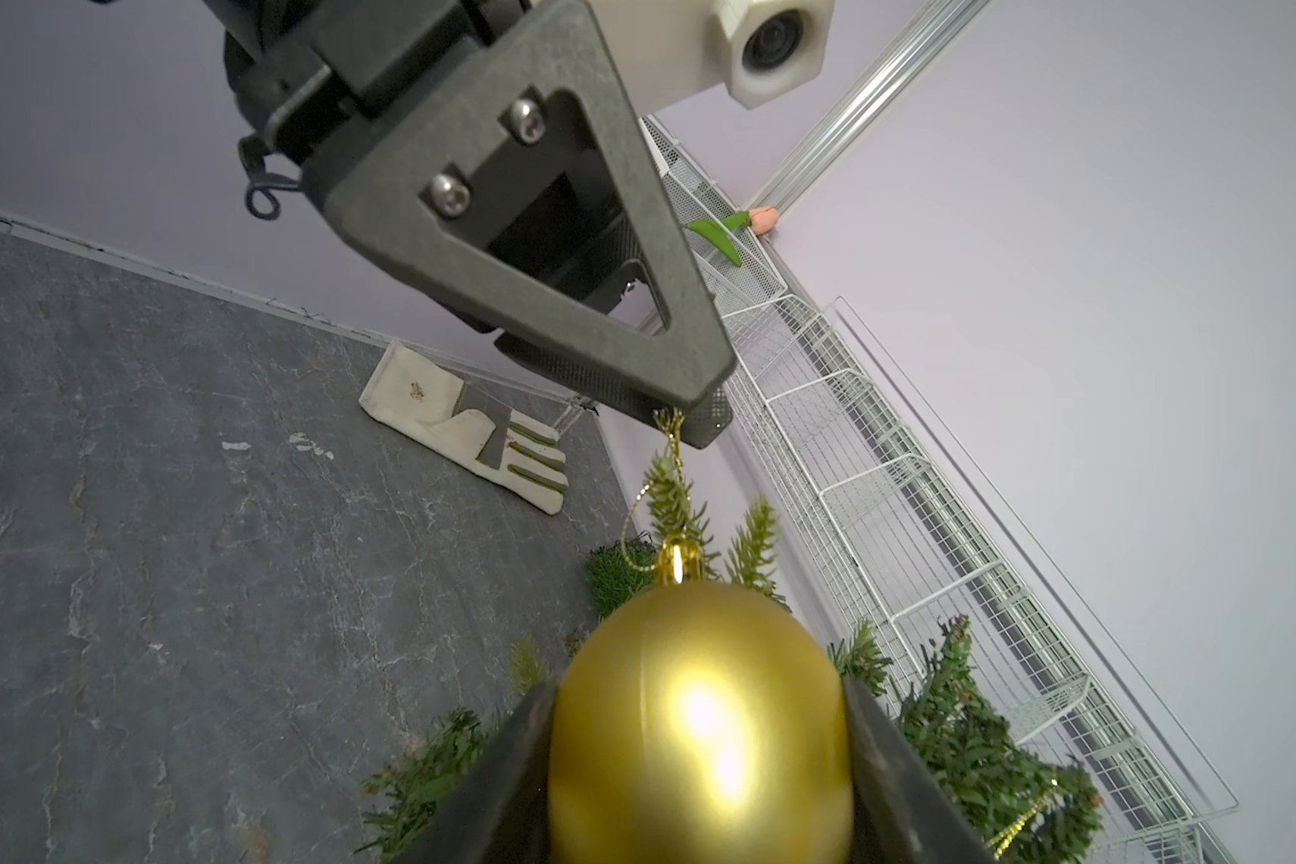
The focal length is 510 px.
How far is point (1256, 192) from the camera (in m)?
0.445
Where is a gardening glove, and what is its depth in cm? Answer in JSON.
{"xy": [420, 399], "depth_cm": 60.2}
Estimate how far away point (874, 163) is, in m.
0.685
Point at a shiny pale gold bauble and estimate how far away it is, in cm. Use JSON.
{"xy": [697, 750], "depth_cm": 7.1}
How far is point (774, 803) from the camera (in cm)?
6.9
